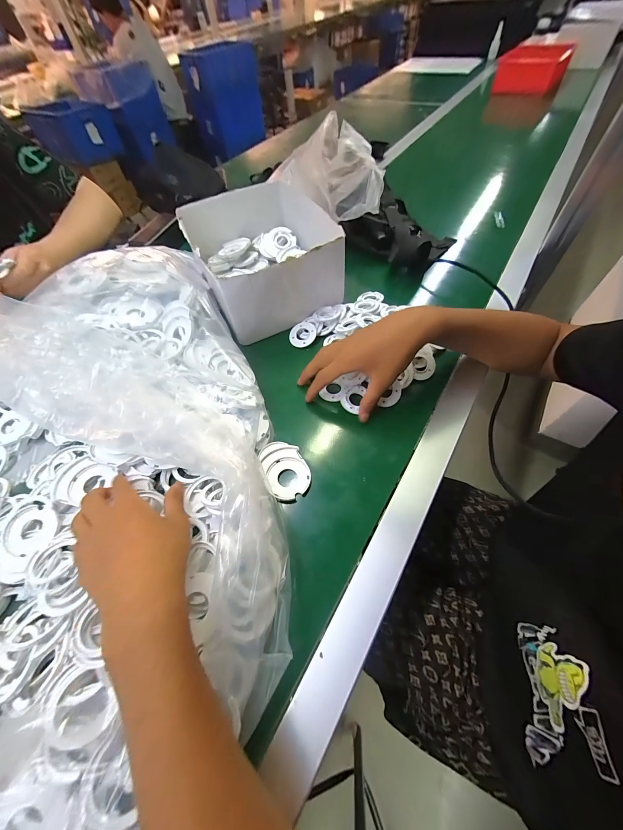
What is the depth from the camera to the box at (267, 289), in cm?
49.1
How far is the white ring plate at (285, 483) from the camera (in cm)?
33.6
